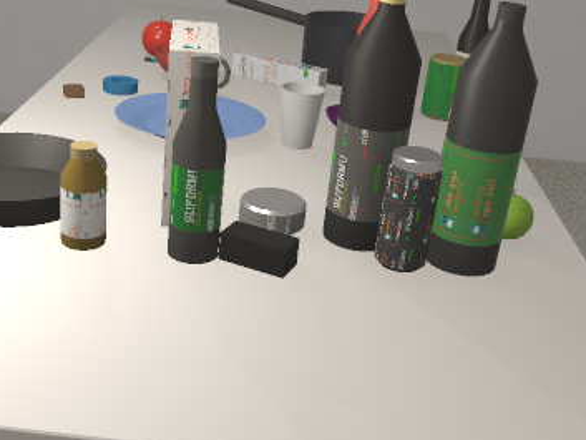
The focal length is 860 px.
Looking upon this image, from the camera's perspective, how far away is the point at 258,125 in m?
1.418

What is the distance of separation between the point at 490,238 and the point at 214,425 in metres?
0.446

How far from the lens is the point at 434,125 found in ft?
5.199

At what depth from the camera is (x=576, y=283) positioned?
41.45 inches

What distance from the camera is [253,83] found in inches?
67.61

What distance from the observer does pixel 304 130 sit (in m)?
1.374

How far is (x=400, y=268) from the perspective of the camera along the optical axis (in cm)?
102.0

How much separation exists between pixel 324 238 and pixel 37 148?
0.428 metres

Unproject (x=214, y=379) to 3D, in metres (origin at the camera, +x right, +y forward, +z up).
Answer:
(-0.072, 0.789, -0.146)

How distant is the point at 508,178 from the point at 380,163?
0.146m

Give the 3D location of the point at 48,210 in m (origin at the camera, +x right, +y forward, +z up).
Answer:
(-0.293, 1.027, 0.012)

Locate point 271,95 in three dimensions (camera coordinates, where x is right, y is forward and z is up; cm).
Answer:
(-4.2, 165.5, 23.8)

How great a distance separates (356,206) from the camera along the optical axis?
1.046 meters

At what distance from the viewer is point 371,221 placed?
105.4cm

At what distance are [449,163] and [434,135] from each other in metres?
0.535

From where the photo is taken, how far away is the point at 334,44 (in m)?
1.737
